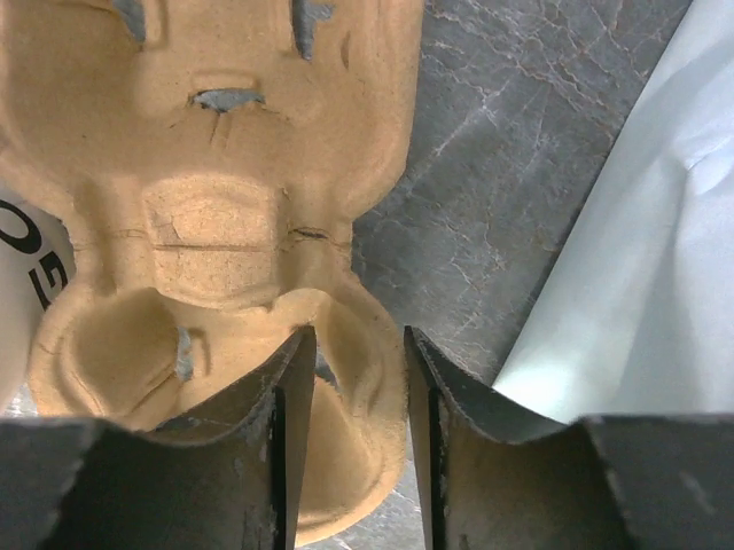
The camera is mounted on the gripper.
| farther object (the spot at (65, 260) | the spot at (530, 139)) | the spot at (530, 139) |
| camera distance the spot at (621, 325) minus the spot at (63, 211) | 2 cm |
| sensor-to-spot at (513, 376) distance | 17 cm |
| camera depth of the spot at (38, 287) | 12 cm |
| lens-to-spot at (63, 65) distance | 11 cm |
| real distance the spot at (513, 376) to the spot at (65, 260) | 16 cm |
